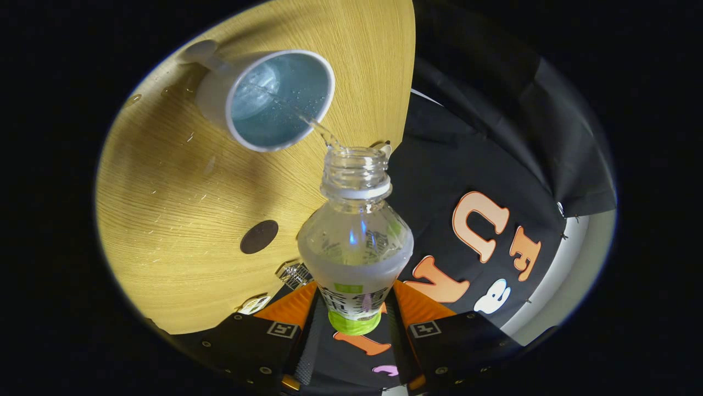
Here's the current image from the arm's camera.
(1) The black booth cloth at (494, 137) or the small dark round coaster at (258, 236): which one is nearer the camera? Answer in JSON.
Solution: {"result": "small dark round coaster"}
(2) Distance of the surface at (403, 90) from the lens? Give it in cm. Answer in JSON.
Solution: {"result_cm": 44.8}
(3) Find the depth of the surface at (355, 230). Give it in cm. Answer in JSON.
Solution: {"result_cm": 8.1}
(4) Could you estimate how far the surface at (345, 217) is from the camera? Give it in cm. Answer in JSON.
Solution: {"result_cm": 8.2}
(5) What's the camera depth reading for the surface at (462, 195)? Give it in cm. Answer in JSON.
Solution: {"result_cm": 74.3}
